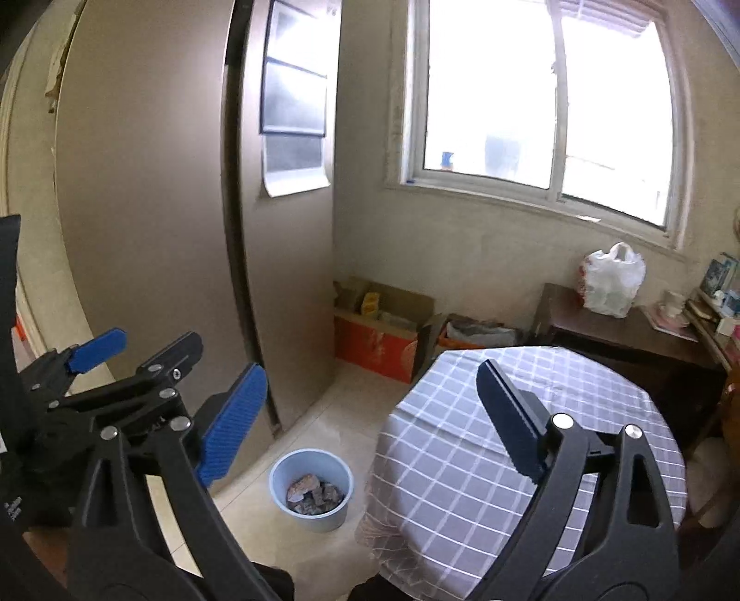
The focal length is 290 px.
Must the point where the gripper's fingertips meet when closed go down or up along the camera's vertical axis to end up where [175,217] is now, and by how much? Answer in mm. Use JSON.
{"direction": "up", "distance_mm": 187}

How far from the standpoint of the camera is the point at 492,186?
122.0 cm

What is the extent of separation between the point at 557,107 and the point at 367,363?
159.6cm

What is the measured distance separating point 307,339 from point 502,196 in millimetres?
1057

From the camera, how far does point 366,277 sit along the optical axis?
1580 mm

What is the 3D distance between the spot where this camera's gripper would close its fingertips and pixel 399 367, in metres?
1.332

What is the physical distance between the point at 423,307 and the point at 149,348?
1251 mm

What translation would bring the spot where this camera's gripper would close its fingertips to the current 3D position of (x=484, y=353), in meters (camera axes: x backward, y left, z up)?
(-0.420, -0.228, -0.104)

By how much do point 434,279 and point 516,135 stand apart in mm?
833

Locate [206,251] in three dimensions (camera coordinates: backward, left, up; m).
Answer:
(-0.605, 0.404, 0.084)

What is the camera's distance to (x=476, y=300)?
4.344 ft

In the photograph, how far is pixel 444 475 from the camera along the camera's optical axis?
1.010 feet

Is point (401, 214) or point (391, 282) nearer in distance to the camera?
point (401, 214)

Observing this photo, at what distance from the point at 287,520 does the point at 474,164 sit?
5.664 feet

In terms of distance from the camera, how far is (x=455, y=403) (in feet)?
1.406

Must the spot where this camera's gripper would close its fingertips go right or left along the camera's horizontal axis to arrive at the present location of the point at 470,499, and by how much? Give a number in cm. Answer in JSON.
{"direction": "right", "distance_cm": 12.1}

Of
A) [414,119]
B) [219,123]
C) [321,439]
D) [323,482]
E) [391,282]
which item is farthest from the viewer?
[391,282]

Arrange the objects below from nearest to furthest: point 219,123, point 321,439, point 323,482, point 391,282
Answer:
point 219,123
point 323,482
point 321,439
point 391,282

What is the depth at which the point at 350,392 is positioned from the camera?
1347 mm

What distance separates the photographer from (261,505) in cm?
75.1

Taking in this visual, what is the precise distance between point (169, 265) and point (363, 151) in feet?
3.578

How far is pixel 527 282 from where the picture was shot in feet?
3.815

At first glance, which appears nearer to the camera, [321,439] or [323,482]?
[323,482]

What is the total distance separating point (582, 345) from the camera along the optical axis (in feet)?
2.399

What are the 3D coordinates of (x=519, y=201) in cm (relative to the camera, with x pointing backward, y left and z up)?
(-105.5, -61.8, 35.7)

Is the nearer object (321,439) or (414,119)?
(321,439)

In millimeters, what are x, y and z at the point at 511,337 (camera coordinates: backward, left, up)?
(-1078, -575, -215)
